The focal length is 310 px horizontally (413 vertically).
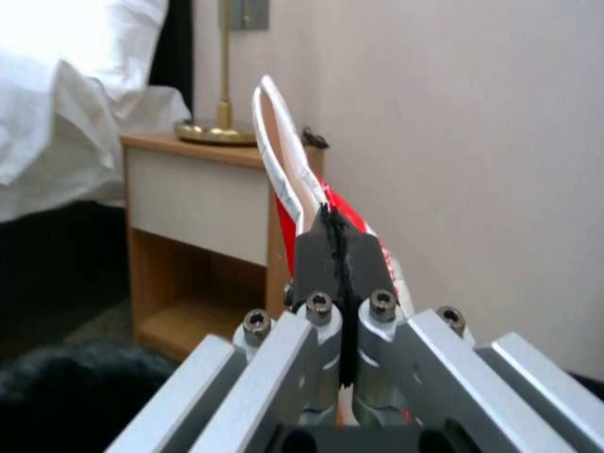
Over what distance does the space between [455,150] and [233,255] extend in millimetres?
618

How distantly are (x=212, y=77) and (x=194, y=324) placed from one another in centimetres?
61.4

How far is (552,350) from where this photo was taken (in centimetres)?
81.6

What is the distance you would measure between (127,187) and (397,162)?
0.706m

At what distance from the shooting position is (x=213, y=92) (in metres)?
1.043

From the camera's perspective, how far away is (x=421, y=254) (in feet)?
2.951

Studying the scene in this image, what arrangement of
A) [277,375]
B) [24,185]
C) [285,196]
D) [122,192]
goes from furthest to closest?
[122,192], [24,185], [285,196], [277,375]

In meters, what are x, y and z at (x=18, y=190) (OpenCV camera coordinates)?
(-0.494, -0.047, 0.528)

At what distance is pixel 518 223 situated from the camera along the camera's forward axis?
2.616 ft

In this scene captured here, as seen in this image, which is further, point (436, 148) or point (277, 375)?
point (436, 148)

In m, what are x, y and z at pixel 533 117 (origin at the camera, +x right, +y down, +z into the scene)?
(0.567, -0.201, 0.749)

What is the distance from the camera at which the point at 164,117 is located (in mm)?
927

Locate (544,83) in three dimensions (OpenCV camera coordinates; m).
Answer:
(0.579, -0.257, 0.731)

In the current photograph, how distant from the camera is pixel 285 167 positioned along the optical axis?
15.0 centimetres

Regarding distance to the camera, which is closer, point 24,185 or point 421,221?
point 24,185

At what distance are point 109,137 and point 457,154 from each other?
0.848 m

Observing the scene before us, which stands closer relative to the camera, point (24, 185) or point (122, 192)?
point (24, 185)

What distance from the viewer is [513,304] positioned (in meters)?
0.832

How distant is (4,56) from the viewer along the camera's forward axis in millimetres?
471

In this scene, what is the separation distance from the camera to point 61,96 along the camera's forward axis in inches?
20.63

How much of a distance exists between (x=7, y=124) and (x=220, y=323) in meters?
0.538

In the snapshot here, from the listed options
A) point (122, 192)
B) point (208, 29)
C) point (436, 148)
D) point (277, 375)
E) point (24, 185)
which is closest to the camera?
point (277, 375)

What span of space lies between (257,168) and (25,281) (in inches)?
23.78
